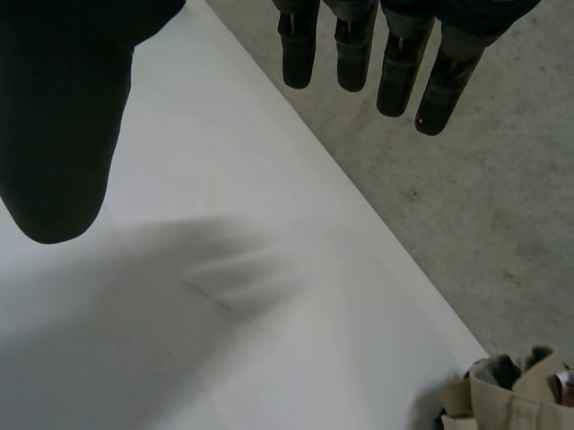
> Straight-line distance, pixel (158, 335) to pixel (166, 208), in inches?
3.8 inches
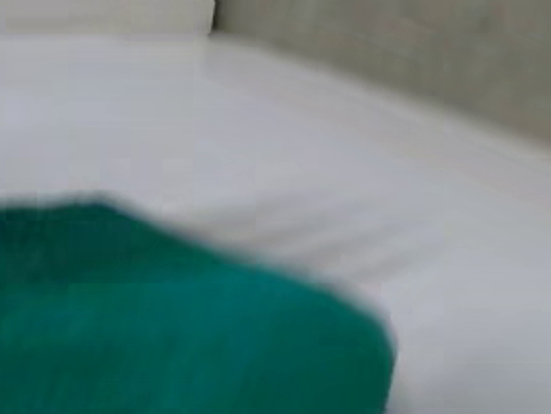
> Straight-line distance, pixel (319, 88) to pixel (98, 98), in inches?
9.5 inches
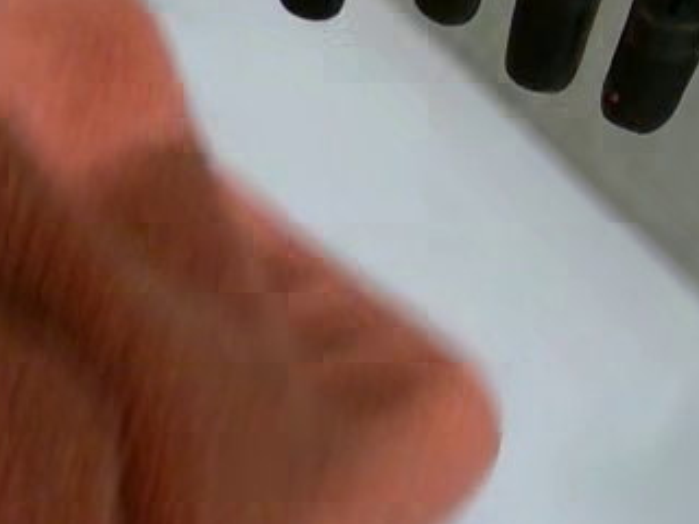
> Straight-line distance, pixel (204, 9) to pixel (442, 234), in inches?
6.5 inches
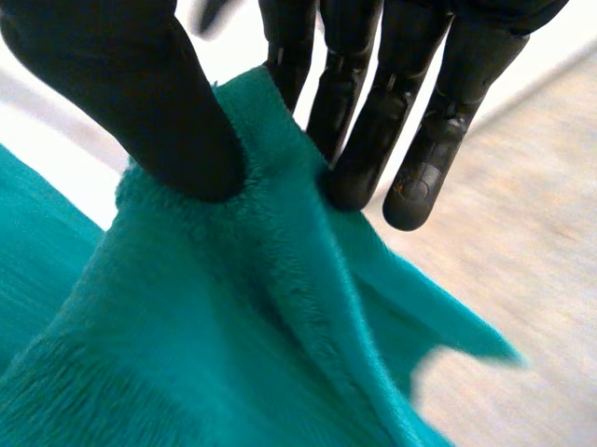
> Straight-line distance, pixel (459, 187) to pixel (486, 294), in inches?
9.4 inches
